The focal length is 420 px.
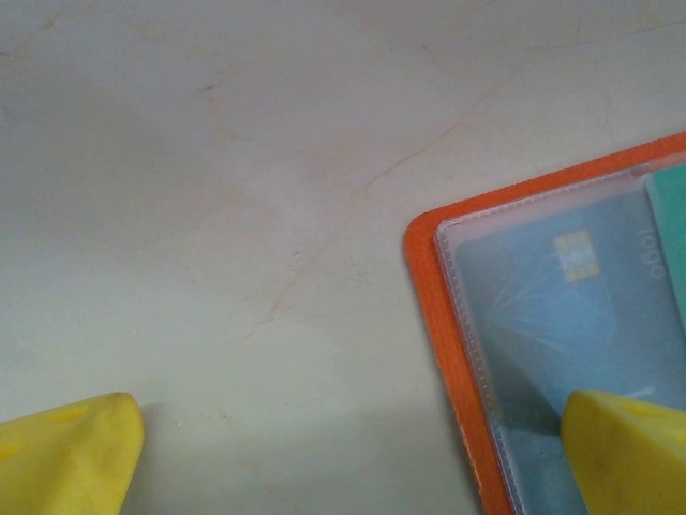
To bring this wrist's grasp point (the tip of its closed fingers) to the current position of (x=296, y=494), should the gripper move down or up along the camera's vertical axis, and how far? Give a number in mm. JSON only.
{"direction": "down", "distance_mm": 22}

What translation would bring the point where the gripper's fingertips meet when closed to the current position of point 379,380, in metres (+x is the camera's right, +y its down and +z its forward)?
(0.007, -0.006, 0.006)

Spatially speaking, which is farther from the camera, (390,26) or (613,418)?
(390,26)

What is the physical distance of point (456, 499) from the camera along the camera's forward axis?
99mm

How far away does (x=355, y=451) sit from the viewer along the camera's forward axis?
100mm

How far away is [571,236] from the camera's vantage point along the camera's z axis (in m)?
0.099

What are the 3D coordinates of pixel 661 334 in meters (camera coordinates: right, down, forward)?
(0.075, 0.018, 0.098)

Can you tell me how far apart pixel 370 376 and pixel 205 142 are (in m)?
0.068

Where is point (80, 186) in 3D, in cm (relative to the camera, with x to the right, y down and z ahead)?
(-6.4, -1.7, 10.1)

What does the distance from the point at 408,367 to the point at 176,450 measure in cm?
5.9

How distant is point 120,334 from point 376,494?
72mm

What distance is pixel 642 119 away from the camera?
0.100m

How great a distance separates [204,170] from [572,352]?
98 mm

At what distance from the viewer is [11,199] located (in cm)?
10.2

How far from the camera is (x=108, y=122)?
102mm

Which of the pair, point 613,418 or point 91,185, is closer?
point 613,418

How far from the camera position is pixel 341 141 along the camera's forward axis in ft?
0.330

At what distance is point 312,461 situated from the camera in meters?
0.100

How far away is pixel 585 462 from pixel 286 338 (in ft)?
0.225

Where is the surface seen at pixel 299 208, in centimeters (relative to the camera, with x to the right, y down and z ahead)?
(-1.0, -1.1, 10.1)

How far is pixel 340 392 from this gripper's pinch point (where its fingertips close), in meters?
0.007

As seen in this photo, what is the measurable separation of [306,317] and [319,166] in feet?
0.118

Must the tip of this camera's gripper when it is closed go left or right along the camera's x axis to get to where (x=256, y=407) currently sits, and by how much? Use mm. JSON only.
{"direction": "left", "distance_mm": 22}

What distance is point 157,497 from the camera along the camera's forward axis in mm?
100
